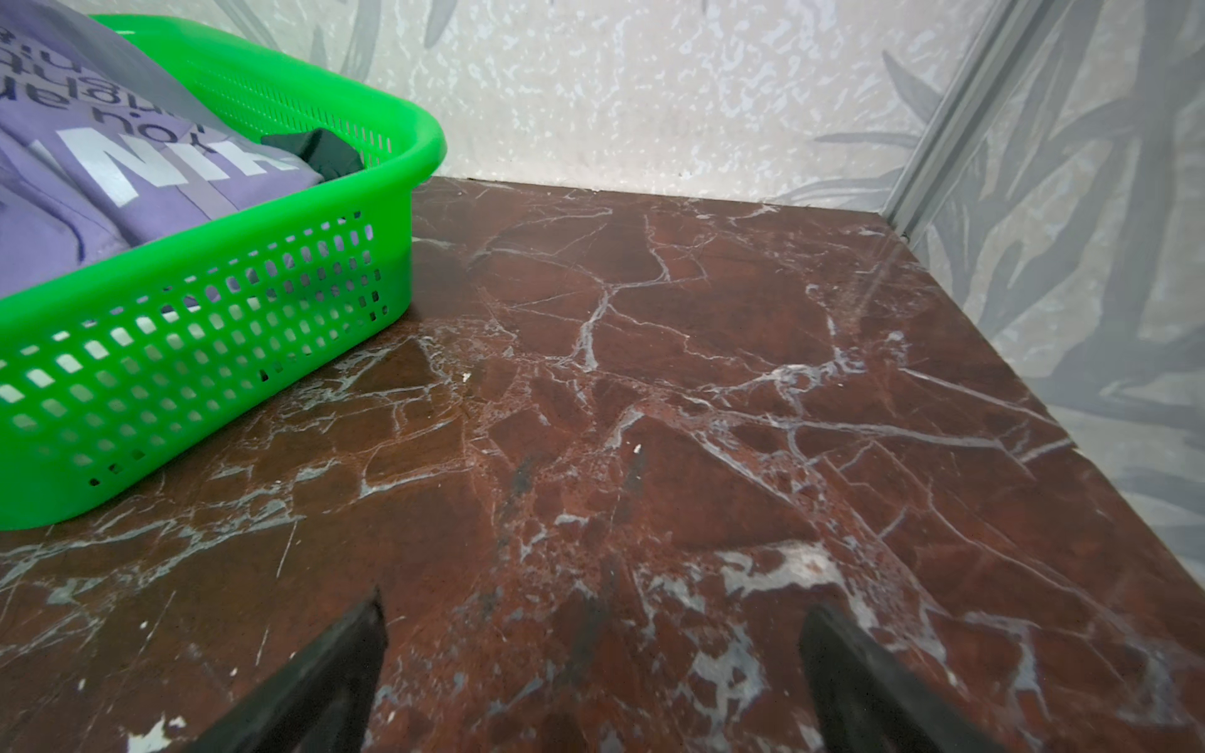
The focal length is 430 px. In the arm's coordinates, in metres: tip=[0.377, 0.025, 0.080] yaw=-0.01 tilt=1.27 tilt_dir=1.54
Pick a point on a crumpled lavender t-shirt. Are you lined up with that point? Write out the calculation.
Crumpled lavender t-shirt: at (98, 182)
Where the gripper would land, going straight down: (573, 698)
Error right in the image ≈ -0.202 m
Error up in the image ≈ 0.149 m
Image right, in the arm's axes = (cos(yaw), sin(yaw)) = (cos(-0.01), sin(-0.01)) = (1.000, -0.010)
Image up, in the arm's axes = (-sin(yaw), cos(yaw)) = (0.010, 1.000)
Move = error right × image right + error up × image up = -0.202 × (1.000, -0.010) + 0.149 × (0.010, 1.000) = (-0.201, 0.151) m
Target = tip + move = (0.377, 0.025) + (-0.201, 0.151) = (0.176, 0.176) m
Distance to move = √((-0.201)² + 0.151²) = 0.251 m
Lined up (within 0.02 m)? 0.251 ≥ 0.02, so no
